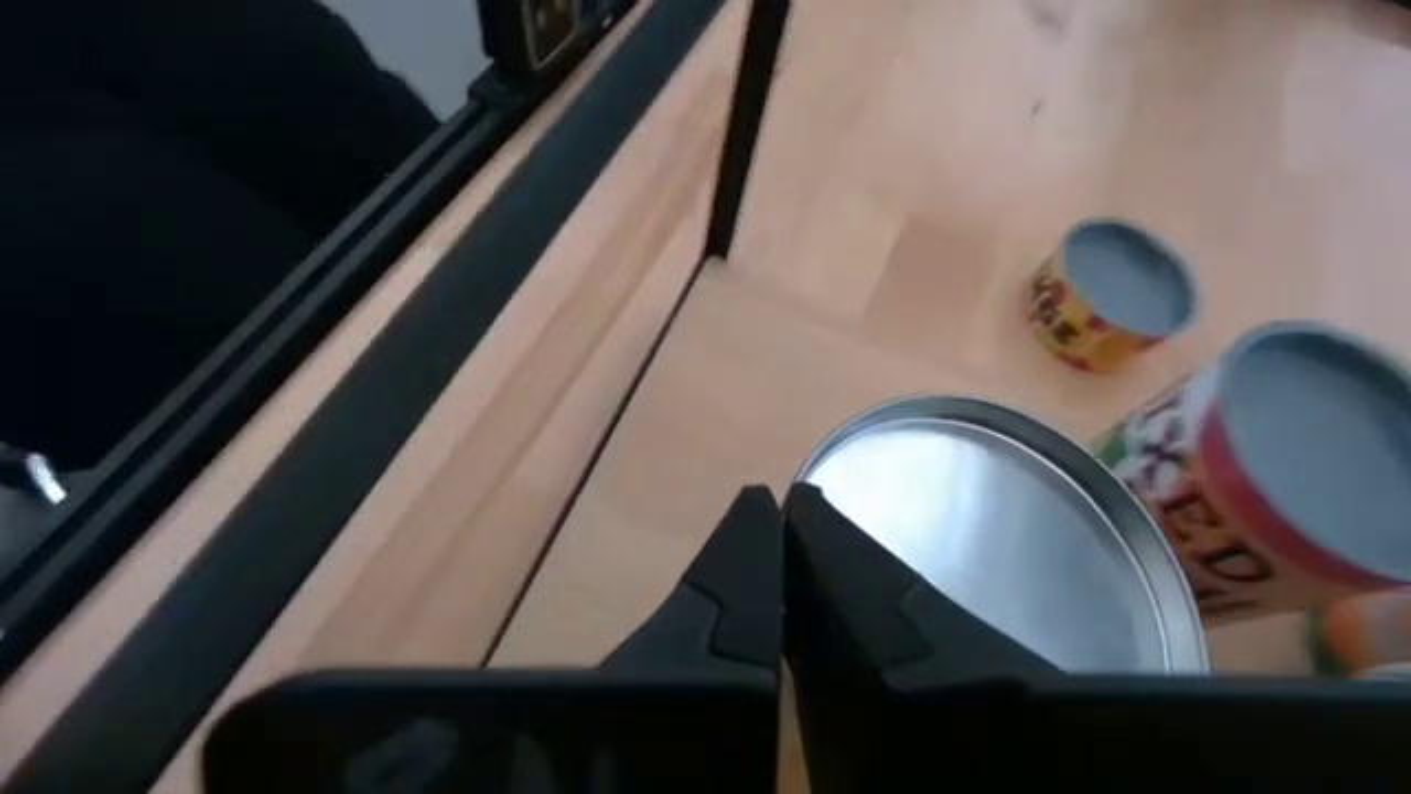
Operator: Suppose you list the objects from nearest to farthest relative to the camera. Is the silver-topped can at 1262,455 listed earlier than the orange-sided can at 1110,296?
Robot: yes
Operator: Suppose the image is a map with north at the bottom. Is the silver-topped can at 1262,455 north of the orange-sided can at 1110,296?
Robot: yes
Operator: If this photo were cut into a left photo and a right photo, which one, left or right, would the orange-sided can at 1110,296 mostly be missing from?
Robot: left
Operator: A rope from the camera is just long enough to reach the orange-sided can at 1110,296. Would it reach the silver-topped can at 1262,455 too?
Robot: yes
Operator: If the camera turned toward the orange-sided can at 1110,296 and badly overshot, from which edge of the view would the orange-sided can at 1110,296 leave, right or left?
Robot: left
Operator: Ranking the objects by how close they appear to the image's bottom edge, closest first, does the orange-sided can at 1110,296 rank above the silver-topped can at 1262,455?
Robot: no
